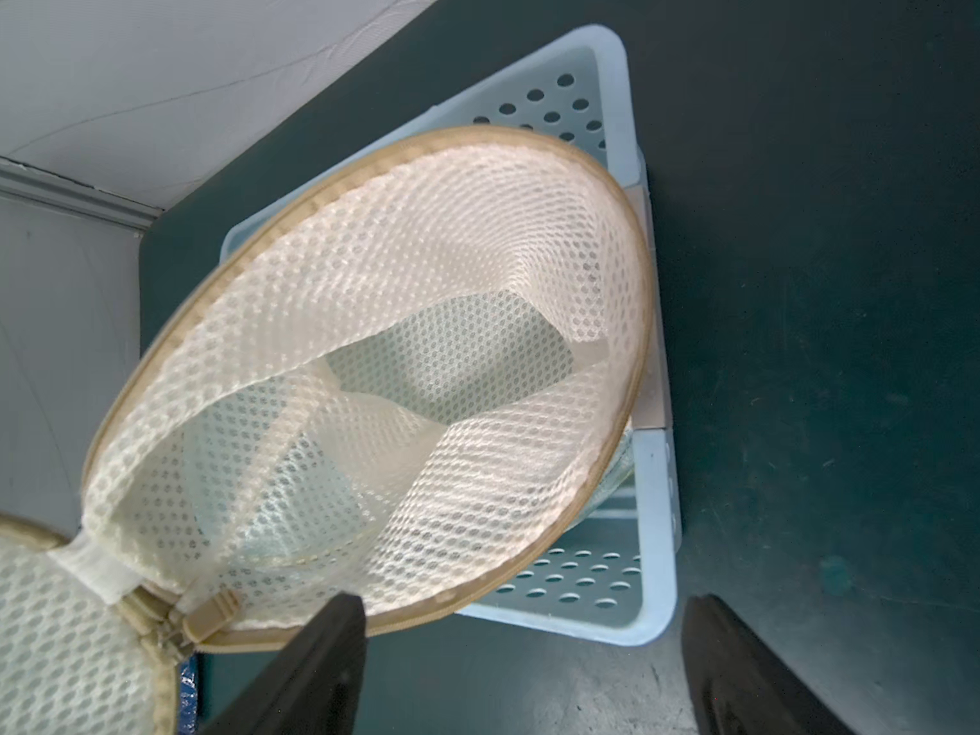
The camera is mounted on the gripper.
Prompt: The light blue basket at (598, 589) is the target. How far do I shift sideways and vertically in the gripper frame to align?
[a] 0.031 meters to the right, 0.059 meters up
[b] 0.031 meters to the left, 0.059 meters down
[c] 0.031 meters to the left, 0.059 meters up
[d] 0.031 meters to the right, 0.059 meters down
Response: d

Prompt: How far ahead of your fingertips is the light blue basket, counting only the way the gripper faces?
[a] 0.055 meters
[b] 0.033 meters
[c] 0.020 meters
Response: a

